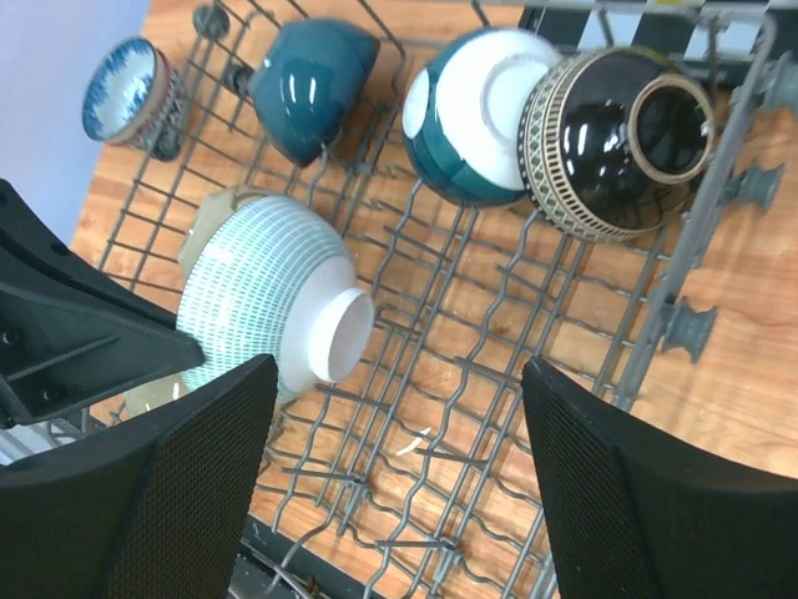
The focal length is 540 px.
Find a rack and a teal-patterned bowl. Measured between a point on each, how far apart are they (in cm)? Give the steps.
Rack: at (395, 489), depth ~ 39.2 cm
Teal-patterned bowl: at (274, 302), depth ~ 23.6 cm
Gap in the image plane ~ 14.6 cm
Depth gap = 39.2 - 23.6 = 15.6 cm
Total distance = sqrt(gap in the image plane**2 + depth gap**2) = sqrt(14.6**2 + 15.6**2) = 21.4 cm
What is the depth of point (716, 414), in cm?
30.6
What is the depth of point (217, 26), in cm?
48.5
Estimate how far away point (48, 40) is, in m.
0.67
